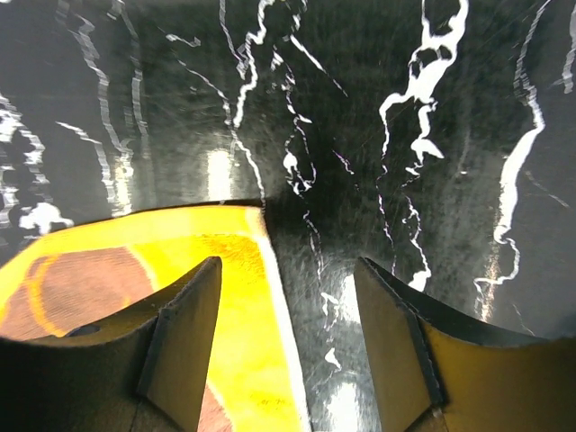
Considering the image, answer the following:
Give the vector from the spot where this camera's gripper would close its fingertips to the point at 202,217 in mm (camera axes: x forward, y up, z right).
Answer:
(20, 21, -41)

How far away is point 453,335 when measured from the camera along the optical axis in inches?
2.74

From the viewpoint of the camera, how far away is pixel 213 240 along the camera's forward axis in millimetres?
171

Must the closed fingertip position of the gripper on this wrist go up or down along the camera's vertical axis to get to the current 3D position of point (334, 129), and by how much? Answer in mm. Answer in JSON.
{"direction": "up", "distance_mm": 58}

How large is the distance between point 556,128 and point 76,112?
20.8 cm

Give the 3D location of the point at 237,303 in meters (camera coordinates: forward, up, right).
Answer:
(0.179, -0.043, -0.028)

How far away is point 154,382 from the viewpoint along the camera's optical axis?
0.251 ft

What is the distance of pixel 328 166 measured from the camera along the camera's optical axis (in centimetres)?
15.5

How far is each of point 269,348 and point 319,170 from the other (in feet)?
0.321

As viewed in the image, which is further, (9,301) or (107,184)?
(9,301)

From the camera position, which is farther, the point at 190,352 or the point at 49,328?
the point at 49,328

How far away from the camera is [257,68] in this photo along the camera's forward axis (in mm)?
146

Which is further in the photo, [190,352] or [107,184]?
[107,184]

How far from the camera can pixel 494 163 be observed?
144mm

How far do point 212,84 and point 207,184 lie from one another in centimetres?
4.5

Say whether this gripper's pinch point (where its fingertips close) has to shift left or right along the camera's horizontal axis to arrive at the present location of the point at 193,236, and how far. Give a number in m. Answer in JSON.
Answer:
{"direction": "left", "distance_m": 0.046}

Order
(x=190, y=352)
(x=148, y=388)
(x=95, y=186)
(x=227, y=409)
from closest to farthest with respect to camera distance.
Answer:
(x=148, y=388)
(x=190, y=352)
(x=95, y=186)
(x=227, y=409)

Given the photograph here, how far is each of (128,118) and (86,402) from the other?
137mm

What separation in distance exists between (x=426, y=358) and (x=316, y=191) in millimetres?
97

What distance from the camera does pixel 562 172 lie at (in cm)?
14.1

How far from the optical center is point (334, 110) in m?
0.147

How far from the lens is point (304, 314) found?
180mm

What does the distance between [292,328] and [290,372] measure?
1.07 inches

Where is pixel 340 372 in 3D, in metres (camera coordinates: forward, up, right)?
(0.188, -0.082, 0.026)

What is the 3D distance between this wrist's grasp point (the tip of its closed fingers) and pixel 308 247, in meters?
0.022

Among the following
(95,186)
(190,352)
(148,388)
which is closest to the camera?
(148,388)

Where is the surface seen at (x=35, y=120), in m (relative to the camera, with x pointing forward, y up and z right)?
(0.169, 0.048, -0.124)
